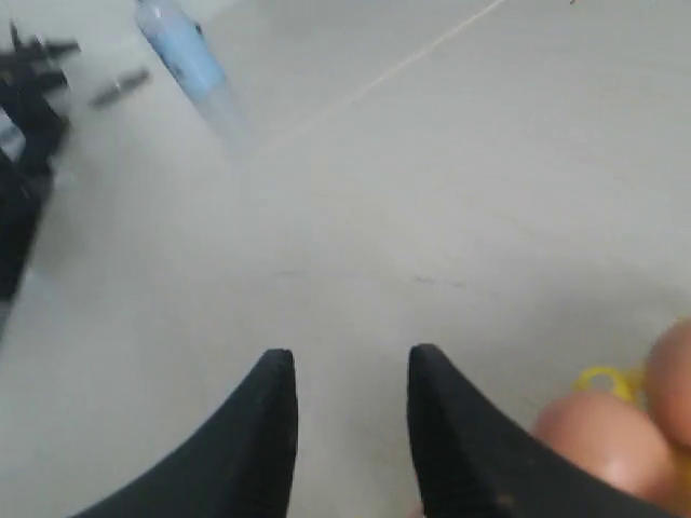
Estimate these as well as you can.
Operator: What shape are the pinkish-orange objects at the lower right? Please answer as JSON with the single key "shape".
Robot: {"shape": "rounded"}
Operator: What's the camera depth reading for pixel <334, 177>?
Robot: 0.514 meters.
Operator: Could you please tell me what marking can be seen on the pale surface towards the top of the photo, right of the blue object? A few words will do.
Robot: A thin, pale diagonal line
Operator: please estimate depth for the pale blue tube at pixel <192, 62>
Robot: About 1.005 meters.
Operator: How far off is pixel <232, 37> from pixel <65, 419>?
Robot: The distance is about 1.150 meters.
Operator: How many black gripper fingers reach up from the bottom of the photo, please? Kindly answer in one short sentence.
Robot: There are two black gripper fingers.
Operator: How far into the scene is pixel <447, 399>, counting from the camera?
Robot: Estimated at 0.090 meters.
